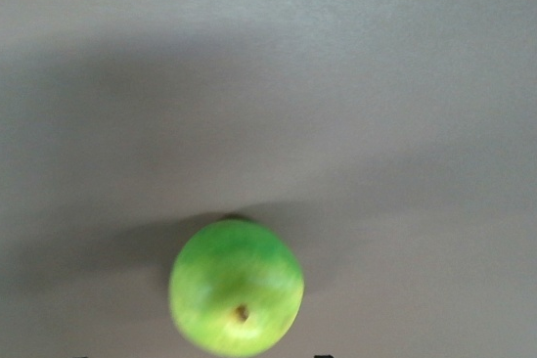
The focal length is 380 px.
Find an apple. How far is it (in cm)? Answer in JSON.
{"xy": [238, 287], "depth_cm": 21.0}
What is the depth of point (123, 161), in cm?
23.3
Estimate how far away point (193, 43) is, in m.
0.205
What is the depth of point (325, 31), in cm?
20.4
